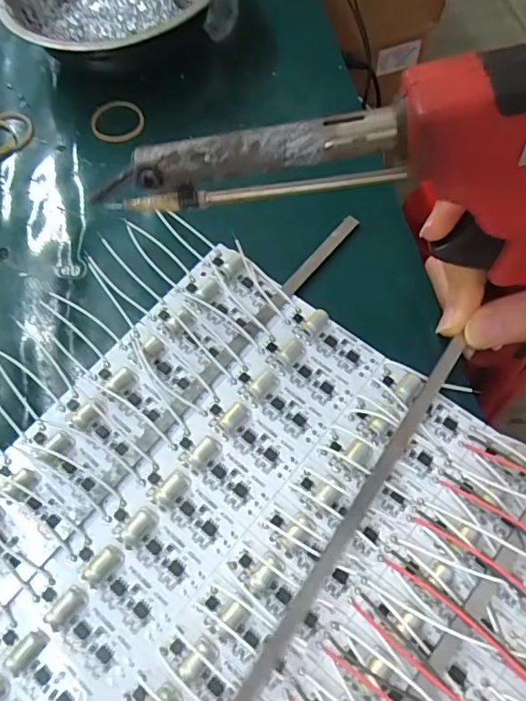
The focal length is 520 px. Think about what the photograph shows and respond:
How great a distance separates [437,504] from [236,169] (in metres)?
0.140

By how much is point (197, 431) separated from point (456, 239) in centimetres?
12.6

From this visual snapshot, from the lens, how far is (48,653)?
0.570 feet

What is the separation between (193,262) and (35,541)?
13.4cm

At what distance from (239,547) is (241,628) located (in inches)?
1.04

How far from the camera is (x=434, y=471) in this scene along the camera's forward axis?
199mm

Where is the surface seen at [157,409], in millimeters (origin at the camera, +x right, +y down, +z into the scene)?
(-43, 24, 211)

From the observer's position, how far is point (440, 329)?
21.8 cm

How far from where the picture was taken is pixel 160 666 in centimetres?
17.2

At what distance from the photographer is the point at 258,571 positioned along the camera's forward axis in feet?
0.590

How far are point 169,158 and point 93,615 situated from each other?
0.159 metres

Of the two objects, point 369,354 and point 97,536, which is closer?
point 97,536

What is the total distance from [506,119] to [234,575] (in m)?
0.169

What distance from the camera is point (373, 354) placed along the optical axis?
0.220 metres

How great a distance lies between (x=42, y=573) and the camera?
184mm

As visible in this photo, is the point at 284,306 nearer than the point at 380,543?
No

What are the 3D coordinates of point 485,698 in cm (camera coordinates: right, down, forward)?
(7.1, 11.2, 16.6)

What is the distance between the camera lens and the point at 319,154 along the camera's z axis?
0.167 meters

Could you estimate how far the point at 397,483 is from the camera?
0.197 metres

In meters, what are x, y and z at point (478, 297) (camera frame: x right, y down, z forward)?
(0.089, -0.022, 0.216)

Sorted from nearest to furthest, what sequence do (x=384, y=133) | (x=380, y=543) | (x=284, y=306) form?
(x=384, y=133) → (x=380, y=543) → (x=284, y=306)

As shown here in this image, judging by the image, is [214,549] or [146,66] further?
[146,66]

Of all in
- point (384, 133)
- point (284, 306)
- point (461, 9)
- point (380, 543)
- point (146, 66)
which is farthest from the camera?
point (461, 9)
